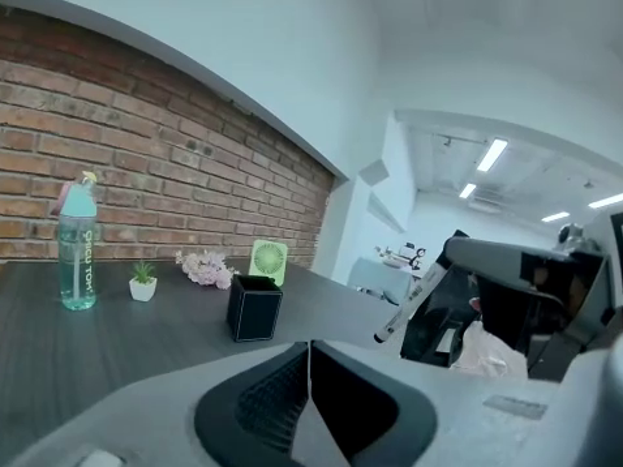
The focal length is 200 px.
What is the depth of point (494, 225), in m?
4.012
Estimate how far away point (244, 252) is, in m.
1.000
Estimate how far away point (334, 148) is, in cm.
120.1
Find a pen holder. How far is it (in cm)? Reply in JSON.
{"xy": [256, 298], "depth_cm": 37.3}
